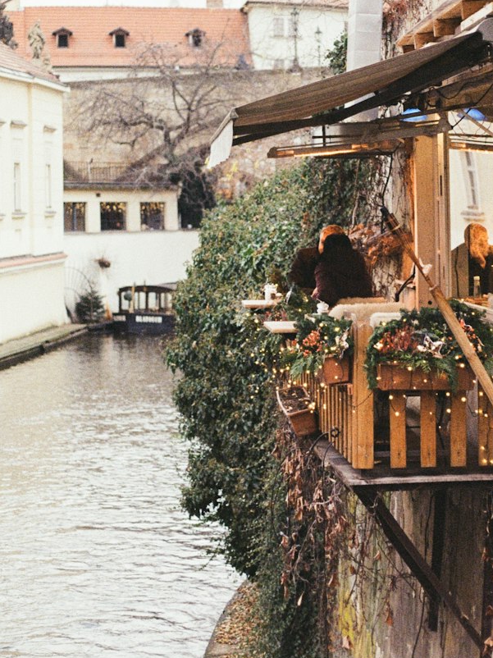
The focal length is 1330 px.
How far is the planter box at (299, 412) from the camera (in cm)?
734.8
